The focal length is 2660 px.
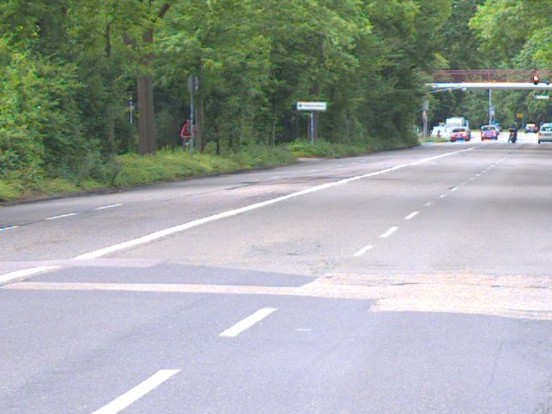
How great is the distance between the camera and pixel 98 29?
68.1m

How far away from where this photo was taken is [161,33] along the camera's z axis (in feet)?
258

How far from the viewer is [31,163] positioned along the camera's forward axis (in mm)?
60918

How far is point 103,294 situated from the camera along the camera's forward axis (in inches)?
942

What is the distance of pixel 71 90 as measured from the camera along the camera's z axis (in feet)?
218

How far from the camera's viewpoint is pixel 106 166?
224 ft

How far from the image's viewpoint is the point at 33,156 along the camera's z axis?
61.4 m

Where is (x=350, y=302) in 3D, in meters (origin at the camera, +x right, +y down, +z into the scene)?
(0.66, 0.84, 23.62)

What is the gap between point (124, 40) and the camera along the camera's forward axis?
7748 centimetres

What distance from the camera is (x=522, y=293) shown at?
2547 centimetres
